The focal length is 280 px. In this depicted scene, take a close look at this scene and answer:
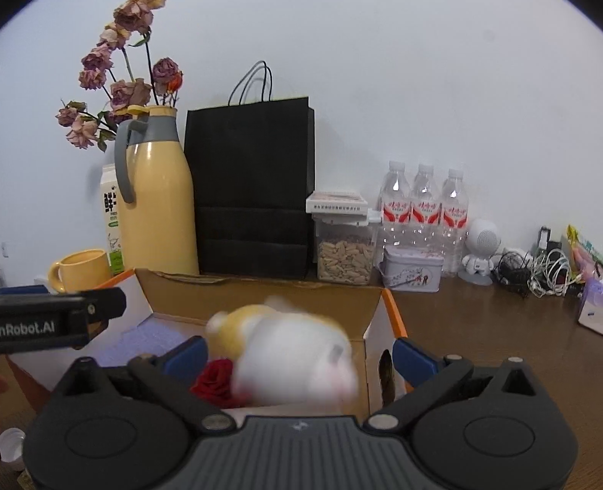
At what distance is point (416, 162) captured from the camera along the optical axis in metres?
0.547

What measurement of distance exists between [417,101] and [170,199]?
51.5 cm

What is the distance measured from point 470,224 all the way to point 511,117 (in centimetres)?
29.1

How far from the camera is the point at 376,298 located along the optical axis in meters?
0.301

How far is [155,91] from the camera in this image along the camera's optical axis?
42.0cm

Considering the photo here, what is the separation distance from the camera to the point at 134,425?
0.147 ft

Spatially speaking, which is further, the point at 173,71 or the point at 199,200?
the point at 199,200

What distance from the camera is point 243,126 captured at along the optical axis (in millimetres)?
483

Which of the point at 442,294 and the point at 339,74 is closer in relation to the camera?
the point at 442,294

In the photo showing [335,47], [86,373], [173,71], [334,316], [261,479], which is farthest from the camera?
[335,47]

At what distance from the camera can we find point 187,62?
1.837 ft

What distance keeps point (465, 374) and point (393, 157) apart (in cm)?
55.1

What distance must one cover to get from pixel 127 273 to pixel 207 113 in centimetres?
34.1

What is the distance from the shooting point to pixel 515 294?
1.504 feet

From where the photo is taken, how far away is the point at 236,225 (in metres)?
0.520

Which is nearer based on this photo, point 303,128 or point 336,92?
point 303,128

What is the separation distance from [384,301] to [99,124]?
624 millimetres

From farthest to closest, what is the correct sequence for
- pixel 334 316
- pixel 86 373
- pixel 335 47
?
pixel 335 47 → pixel 334 316 → pixel 86 373

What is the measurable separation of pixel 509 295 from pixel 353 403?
44.4cm

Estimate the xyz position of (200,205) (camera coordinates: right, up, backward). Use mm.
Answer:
(-198, 79, -530)

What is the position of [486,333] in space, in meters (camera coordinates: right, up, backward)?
(0.264, -0.120, -0.327)

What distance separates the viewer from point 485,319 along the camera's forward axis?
365mm

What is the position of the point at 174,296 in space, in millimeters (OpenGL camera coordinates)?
(-166, -65, -341)
